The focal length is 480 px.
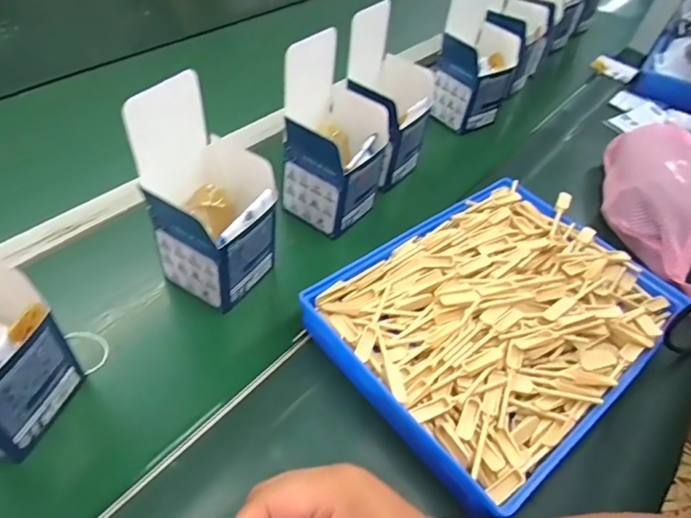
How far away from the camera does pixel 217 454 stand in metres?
0.354

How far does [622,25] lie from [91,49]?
1.322 metres

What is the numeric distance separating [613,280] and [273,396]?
13.82 inches

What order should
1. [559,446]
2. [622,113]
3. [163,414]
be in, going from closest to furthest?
[559,446], [163,414], [622,113]

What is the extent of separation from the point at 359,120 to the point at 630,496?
42.1 centimetres

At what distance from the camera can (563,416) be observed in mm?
389

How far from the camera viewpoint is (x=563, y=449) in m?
0.366

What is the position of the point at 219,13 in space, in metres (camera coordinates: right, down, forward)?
(-0.346, -0.668, 1.323)

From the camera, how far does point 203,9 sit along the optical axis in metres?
1.309

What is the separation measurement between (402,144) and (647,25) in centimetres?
69.2

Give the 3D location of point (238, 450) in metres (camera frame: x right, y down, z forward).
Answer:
(-0.083, 0.148, 0.360)

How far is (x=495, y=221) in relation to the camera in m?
0.535

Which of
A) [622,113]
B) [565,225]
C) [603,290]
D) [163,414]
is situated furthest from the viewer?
[622,113]

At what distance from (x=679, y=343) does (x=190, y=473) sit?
454 mm

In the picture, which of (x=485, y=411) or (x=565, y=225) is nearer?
(x=485, y=411)

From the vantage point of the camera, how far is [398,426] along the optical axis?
38.0cm

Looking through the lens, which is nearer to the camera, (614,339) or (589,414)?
(589,414)

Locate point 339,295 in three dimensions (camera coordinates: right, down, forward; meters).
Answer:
(-0.006, 0.034, 0.445)

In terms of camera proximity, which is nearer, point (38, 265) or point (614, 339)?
point (614, 339)

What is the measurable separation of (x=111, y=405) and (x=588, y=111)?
0.779 metres

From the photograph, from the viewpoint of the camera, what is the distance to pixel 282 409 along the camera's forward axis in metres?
0.386

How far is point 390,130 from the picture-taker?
52.7cm

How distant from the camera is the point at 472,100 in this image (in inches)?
27.11
